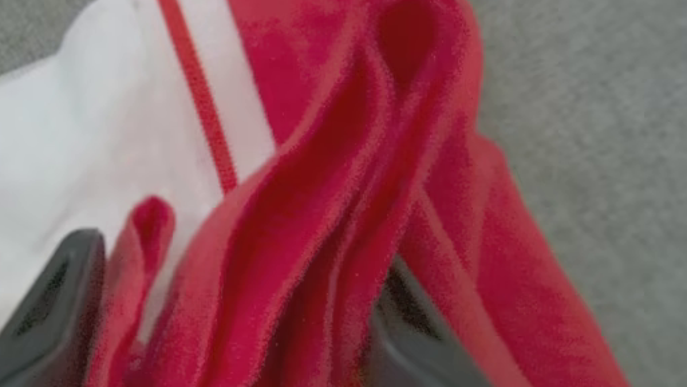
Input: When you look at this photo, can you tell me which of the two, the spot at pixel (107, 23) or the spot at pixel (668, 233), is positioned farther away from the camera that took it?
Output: the spot at pixel (668, 233)
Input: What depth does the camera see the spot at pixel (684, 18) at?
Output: roughly 15.6 centimetres
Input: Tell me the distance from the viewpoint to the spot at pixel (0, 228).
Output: roughly 12.5 centimetres
